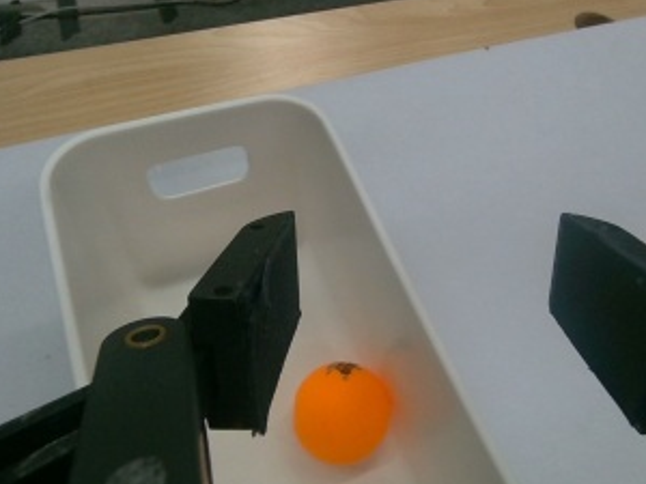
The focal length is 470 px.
**Question:** Can you estimate how wide the orange ball actually is? In m, please. Tell me briefly.
**Answer:** Probably around 0.041 metres.

**Question:** Please report the distance between the lens and the orange ball. In m, please. Tell me briefly.
**Answer:** 0.195 metres or so.

